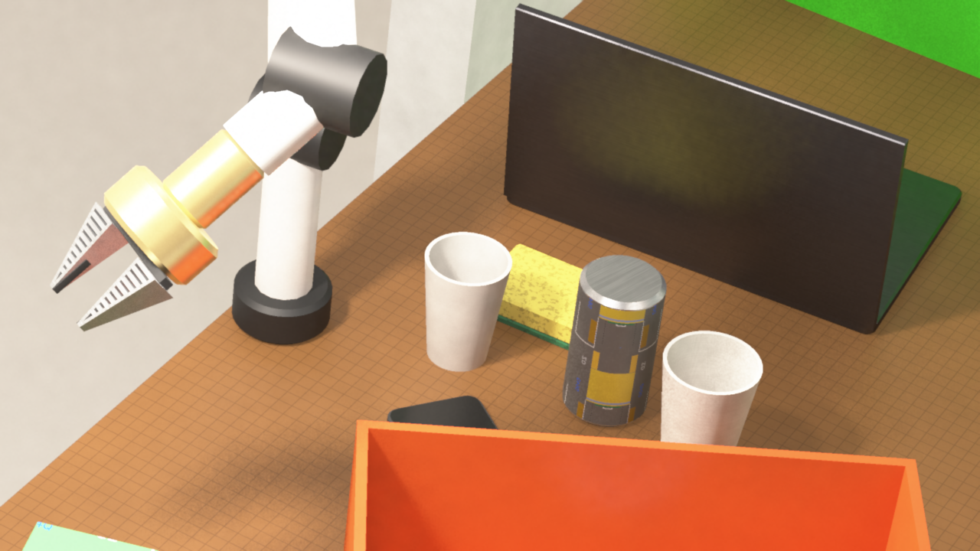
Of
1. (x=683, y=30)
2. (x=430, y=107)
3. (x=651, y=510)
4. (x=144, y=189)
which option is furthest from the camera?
(x=430, y=107)

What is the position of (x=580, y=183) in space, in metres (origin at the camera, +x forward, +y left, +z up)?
(2.810, -0.074, 0.075)

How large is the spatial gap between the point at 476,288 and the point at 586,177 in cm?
21.9

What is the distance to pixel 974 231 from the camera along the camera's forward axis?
2903 mm

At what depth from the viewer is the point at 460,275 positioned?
269.0 cm

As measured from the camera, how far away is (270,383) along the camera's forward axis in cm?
265.0

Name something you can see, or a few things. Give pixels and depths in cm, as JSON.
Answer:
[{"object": "laptop", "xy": [715, 173], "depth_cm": 273.3}]

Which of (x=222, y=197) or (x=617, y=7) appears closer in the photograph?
(x=222, y=197)

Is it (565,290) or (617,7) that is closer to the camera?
(565,290)

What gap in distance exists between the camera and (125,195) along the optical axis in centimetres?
226.2

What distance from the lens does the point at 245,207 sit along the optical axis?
4.23 meters

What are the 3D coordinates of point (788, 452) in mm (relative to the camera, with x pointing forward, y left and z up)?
(2461, -213, -126)

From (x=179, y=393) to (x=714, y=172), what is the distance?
460 mm

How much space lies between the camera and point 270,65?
227.1 centimetres

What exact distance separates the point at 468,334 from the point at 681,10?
0.58m

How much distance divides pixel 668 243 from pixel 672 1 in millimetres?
398

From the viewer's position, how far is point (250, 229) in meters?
4.20

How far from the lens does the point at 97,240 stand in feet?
7.55
